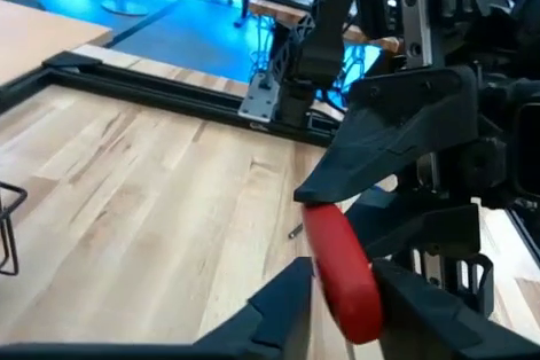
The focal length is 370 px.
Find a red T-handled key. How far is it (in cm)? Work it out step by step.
Position in the image: (339, 257)
Opposite edges: (320, 279), (368, 263)
Size in pixels = sqrt((368 - 320)^2 + (279 - 263)^2) = 51 px
Real size ≈ 1.4 cm
Depth = focal length * real size / size in pixels = 370 * 1.4 / 51 = 10.2 cm
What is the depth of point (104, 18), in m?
3.021
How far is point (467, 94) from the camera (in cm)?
13.9
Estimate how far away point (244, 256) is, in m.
0.388
